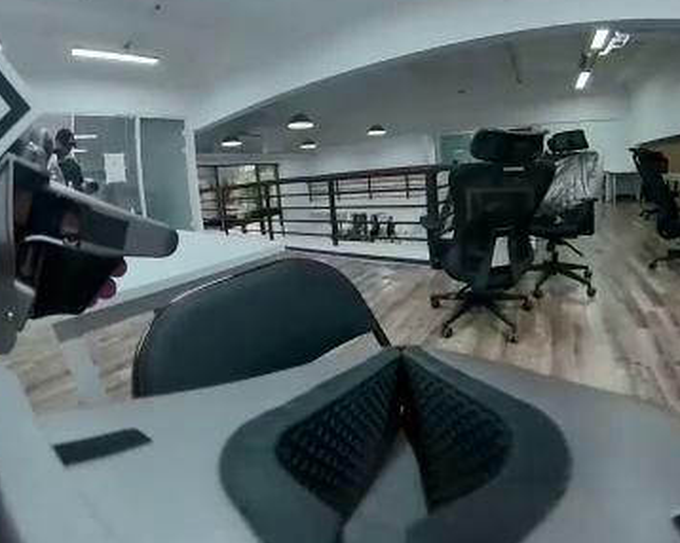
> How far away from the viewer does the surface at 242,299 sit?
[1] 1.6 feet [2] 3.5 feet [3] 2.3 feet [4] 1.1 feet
[1] 1.6 feet
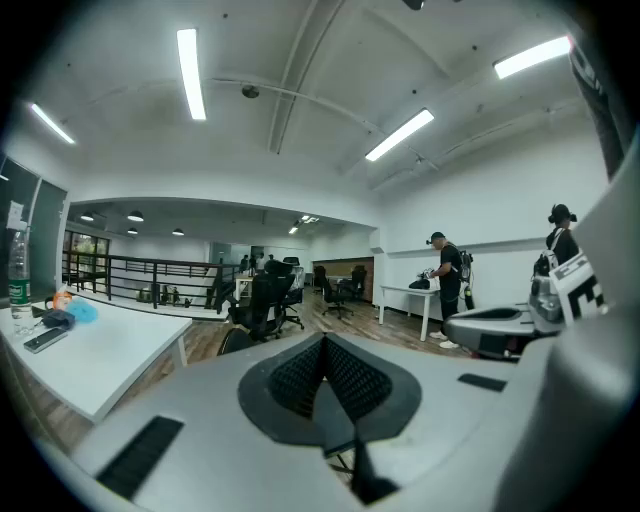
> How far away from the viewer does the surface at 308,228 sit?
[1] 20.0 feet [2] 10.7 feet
[1] 20.0 feet
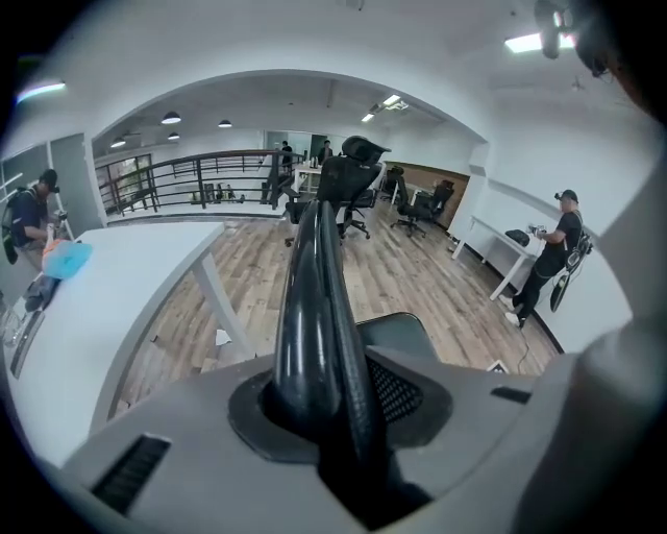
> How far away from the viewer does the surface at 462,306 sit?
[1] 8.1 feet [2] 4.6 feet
[2] 4.6 feet
